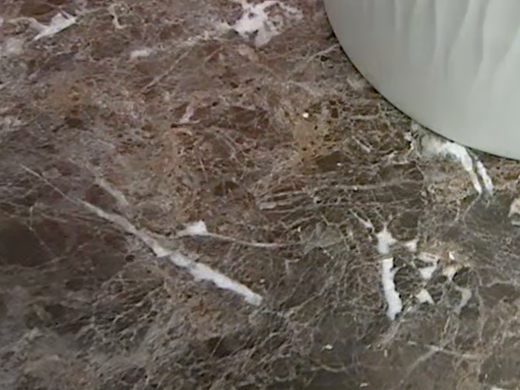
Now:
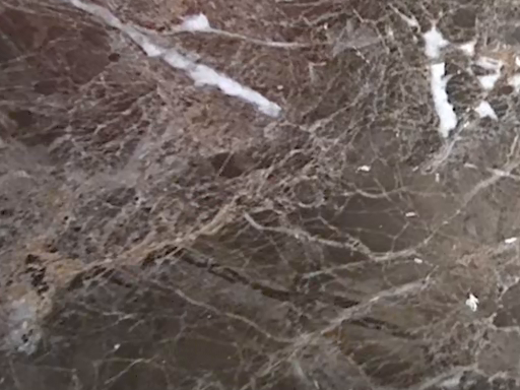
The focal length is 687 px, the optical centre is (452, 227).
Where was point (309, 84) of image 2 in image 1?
[285, 278]
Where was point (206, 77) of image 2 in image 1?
[203, 273]
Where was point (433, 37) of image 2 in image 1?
[384, 236]
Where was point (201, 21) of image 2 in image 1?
[200, 227]
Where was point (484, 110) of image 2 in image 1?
[424, 296]
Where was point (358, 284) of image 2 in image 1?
out of view
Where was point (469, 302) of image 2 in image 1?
out of view
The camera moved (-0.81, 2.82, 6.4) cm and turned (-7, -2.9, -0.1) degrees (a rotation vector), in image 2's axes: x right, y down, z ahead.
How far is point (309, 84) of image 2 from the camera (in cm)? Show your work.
In image 1: (285, 278)
Lens distortion: small, but non-square pixels can throw off triangulation
Depth ≈ 22.5 cm
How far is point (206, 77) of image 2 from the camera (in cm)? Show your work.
In image 1: (203, 273)
Lens distortion: small, but non-square pixels can throw off triangulation
Depth ≈ 22.1 cm
